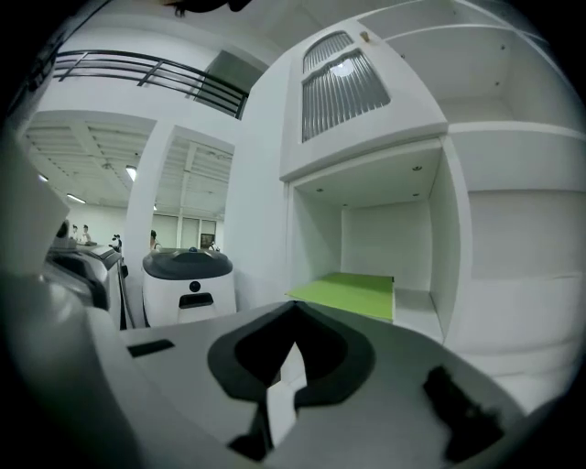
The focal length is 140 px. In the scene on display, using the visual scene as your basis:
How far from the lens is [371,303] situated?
0.160 metres

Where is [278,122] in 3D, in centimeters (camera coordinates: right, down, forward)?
(-11.0, -80.3, 83.4)

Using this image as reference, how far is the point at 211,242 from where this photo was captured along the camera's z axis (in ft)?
15.516

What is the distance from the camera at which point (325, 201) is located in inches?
13.91

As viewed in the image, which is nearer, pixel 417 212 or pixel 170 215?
pixel 417 212

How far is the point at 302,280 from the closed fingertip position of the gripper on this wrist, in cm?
19.4

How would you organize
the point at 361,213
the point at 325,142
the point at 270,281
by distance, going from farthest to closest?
1. the point at 270,281
2. the point at 361,213
3. the point at 325,142

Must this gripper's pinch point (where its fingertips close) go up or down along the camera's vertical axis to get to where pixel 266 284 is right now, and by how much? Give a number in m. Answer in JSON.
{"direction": "down", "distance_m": 0.242}

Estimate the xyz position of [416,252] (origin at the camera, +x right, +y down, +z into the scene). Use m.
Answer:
(0.317, 0.049, 0.289)

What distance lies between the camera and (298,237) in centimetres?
28.7

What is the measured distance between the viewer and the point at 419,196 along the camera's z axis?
0.829 feet

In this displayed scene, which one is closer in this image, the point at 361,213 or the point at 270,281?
the point at 361,213

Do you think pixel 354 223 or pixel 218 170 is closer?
pixel 354 223

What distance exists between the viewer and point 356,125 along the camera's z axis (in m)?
0.166

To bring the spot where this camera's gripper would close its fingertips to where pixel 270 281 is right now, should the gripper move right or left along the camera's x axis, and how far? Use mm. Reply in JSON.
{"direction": "left", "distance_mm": 126}

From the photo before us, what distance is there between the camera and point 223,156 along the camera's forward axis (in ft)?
5.852

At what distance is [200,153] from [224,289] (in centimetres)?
204.0

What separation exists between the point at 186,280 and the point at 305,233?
602 millimetres

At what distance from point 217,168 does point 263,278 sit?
217.8cm

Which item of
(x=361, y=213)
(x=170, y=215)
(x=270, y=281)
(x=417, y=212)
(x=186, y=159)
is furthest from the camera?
(x=170, y=215)

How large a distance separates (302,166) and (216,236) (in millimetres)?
5347

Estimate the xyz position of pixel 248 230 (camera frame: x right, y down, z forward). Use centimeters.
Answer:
(-32.5, -2.4, 95.8)

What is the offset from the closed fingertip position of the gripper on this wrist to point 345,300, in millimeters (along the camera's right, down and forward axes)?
(80, 43, 72)

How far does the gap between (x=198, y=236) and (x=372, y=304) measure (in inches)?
218.52

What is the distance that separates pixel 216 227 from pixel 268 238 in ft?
15.861

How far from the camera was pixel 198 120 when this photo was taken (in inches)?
45.57

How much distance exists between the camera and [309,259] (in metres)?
0.309
